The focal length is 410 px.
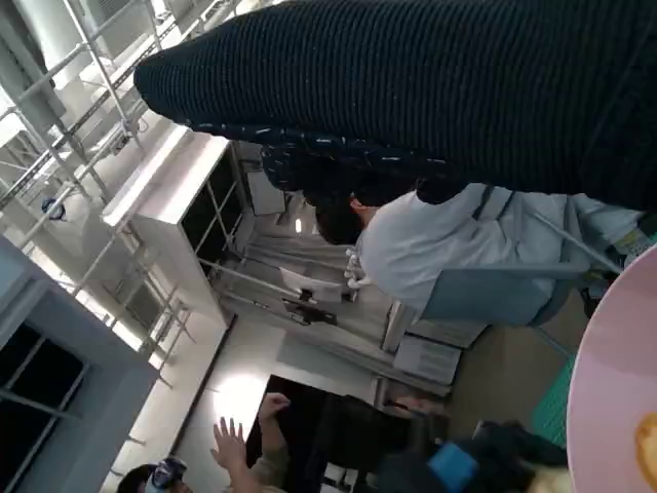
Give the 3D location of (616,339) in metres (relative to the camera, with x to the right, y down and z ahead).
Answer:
(0.201, 0.066, 0.286)

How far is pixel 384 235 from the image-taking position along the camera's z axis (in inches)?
51.62

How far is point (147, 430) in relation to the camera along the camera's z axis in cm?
408.1

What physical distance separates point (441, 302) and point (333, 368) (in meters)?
3.506

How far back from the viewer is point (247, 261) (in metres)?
5.177

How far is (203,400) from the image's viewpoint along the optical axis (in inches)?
170.99

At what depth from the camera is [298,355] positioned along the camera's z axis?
4.618m

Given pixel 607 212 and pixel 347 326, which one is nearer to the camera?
pixel 607 212

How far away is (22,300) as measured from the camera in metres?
1.873

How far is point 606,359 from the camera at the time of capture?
0.284m

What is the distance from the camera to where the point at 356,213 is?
4.903 feet

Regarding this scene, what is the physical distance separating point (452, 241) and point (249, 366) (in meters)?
3.765

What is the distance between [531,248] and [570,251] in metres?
0.104

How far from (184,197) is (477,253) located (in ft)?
8.418

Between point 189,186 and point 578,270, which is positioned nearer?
point 578,270

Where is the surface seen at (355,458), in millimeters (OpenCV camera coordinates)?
(195, 1475, 2842)

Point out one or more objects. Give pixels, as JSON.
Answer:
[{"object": "glove", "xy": [431, 92]}]

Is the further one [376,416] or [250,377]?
[250,377]
